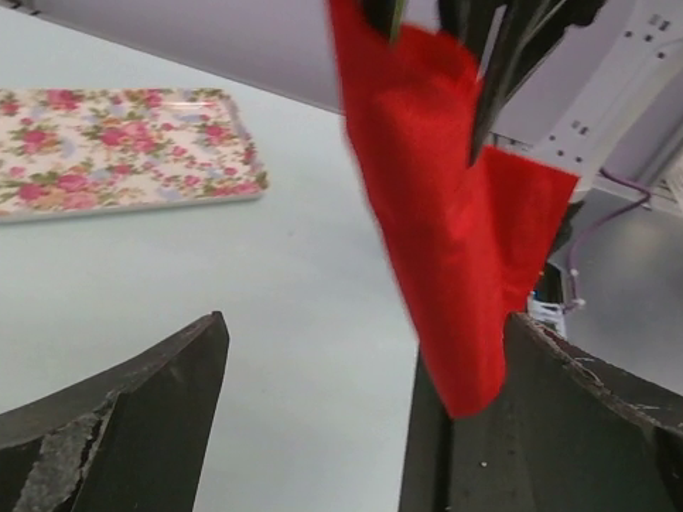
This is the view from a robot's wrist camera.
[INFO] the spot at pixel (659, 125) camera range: 31.5 inches.
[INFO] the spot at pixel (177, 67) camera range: 31.9 inches.
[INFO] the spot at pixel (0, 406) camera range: 16.9 inches.
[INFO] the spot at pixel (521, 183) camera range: 9.0 inches.
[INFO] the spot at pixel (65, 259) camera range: 21.1 inches.
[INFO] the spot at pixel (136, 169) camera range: 25.2 inches.
